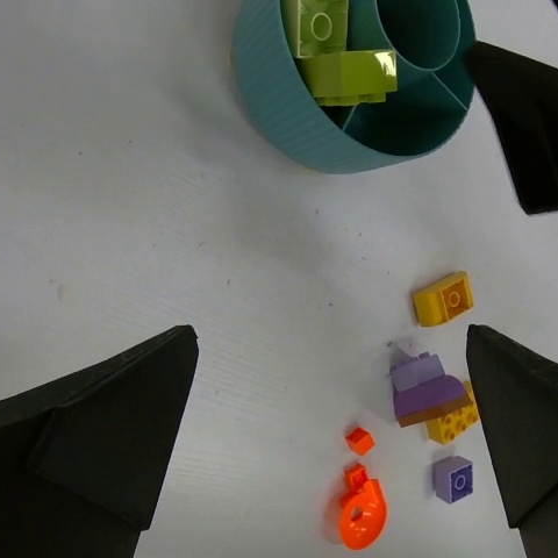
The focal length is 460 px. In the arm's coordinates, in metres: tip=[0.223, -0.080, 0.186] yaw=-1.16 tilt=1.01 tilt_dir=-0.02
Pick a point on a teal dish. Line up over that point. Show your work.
Teal dish: pixel (336, 140)
Where the gripper would land: (185, 308)
Offset right in the picture ≈ 0.062 m
Offset up in the picture ≈ 0.098 m
Picture right, in the arm's axes = (cos(yaw), sin(yaw)) = (cos(-1.16), sin(-1.16)) = (0.399, -0.917)
Picture up, in the arm's axes = (-sin(yaw), cos(yaw)) = (0.917, 0.399)
Move = offset right · picture right + offset up · picture up = 0.062 · (0.399, -0.917) + 0.098 · (0.917, 0.399) = (0.115, -0.018) m
New position = tip + move = (0.223, -0.080) + (0.115, -0.018) = (0.338, -0.098) m
Length of the move = √(0.115² + (-0.018)²) = 0.116 m
Lined up before moving (within 0.02 m)? 0.116 ≥ 0.02, so no
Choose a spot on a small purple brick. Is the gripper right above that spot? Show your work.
Small purple brick: pixel (452, 471)
Where the gripper would land: (185, 308)
Offset right in the picture ≈ 0.237 m
Offset up in the picture ≈ -0.159 m
Picture right, in the arm's axes = (cos(yaw), sin(yaw)) = (cos(-1.16), sin(-1.16)) = (0.399, -0.917)
Picture up, in the arm's axes = (-sin(yaw), cos(yaw)) = (0.917, 0.399)
Move = offset right · picture right + offset up · picture up = 0.237 · (0.399, -0.917) + (-0.159) · (0.917, 0.399) = (-0.051, -0.281) m
New position = tip + move = (0.223, -0.080) + (-0.051, -0.281) = (0.172, -0.361) m
Length of the move = √((-0.051)² + (-0.281)²) = 0.286 m
Lined up (within 0.02 m)? 0.286 ≥ 0.02, so no
